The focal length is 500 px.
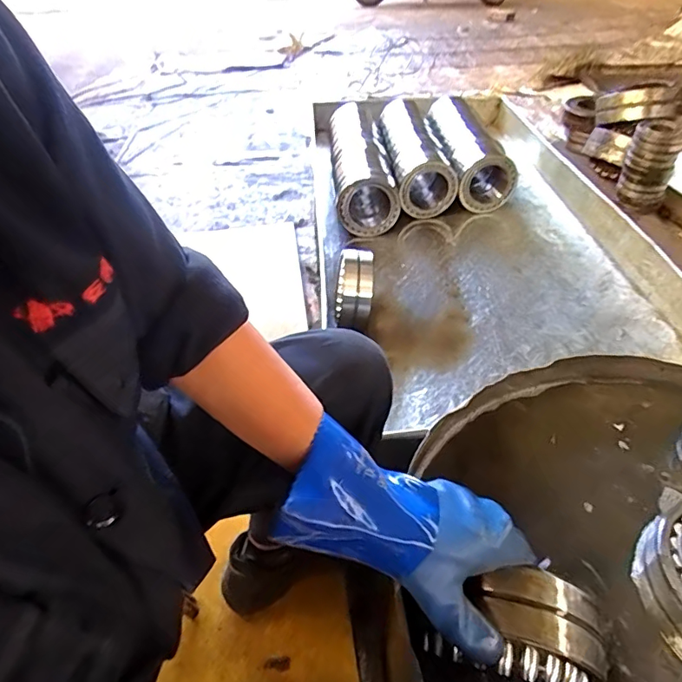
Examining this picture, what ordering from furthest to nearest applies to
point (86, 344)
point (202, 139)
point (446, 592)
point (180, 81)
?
1. point (180, 81)
2. point (202, 139)
3. point (446, 592)
4. point (86, 344)

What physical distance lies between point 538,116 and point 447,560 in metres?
2.01

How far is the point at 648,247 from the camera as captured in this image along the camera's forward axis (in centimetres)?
105.1

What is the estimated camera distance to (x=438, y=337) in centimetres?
103.9

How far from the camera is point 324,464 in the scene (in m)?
0.38

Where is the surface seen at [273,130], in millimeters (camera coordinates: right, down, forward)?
(-282, -881, 2080)

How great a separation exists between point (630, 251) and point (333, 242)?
682 mm

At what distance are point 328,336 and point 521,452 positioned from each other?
27.2cm

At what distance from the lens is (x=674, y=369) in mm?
625

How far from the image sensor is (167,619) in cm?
33.8

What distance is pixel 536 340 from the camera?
3.269 feet

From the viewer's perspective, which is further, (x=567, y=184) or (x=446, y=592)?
(x=567, y=184)

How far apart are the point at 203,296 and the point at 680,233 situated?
4.290 feet

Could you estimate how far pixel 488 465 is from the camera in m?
0.58

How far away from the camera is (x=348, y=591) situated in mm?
770

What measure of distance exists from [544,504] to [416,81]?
7.481 feet

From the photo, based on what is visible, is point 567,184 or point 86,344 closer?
point 86,344

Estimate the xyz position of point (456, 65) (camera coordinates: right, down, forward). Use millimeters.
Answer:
(578, -1374, 2477)

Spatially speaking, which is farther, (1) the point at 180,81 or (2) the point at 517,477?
(1) the point at 180,81

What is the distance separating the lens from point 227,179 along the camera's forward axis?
1823mm

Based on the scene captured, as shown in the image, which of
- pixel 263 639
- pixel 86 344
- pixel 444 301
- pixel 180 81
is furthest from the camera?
pixel 180 81

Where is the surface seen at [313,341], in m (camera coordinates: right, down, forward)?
(-0.028, 0.000, 0.507)

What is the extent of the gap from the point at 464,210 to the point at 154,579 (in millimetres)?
1238
